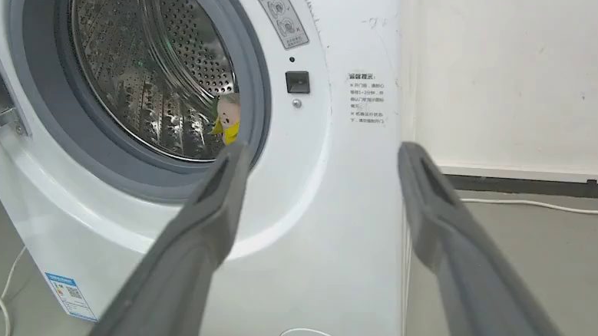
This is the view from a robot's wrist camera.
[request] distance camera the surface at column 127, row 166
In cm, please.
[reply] 52.6 cm, roughly.
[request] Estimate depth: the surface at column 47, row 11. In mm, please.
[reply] Somewhere near 454 mm.
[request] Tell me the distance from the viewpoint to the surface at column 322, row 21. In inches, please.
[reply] Roughly 11.6 in.
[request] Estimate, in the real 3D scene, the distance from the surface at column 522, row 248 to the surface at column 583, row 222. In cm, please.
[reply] Somewhere around 16.1 cm.
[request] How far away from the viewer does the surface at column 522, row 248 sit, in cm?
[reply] Maybe 75.2 cm.
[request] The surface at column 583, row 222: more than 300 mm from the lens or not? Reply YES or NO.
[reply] YES.
